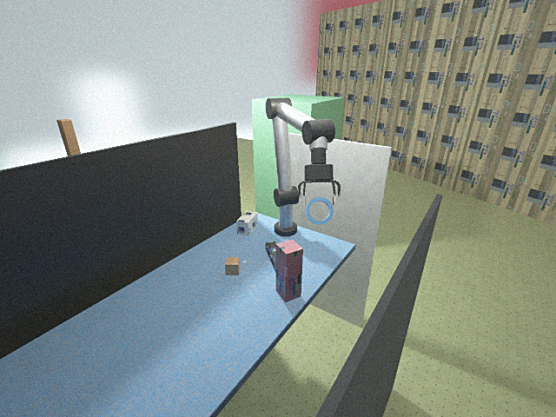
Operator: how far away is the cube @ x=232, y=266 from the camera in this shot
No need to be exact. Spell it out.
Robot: one hundred twenty centimetres
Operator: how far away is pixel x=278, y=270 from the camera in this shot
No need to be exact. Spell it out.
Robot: one hundred eight centimetres
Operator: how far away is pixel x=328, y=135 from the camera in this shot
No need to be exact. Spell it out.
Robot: one hundred fourteen centimetres
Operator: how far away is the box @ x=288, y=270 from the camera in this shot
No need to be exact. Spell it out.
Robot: one hundred three centimetres
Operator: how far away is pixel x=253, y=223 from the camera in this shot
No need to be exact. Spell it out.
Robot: one hundred fifty-four centimetres
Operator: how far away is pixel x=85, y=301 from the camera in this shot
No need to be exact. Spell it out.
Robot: one hundred sixteen centimetres
